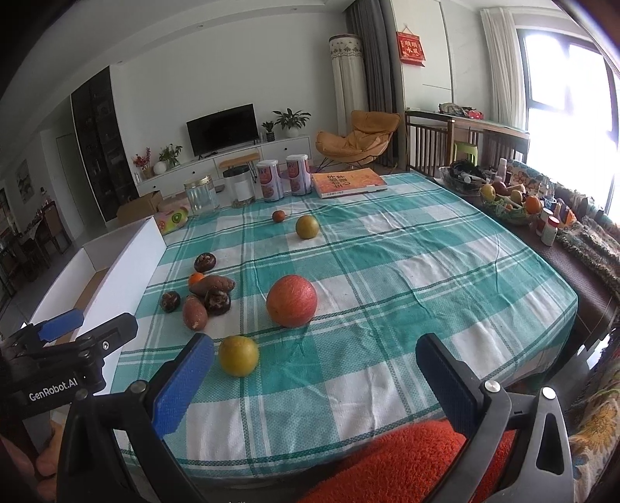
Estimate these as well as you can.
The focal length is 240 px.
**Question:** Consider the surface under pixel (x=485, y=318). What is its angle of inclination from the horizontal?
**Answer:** roughly 0°

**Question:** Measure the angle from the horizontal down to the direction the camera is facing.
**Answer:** roughly 35°

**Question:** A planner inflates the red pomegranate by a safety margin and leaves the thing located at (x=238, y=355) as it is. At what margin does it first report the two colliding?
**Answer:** roughly 0.042 m

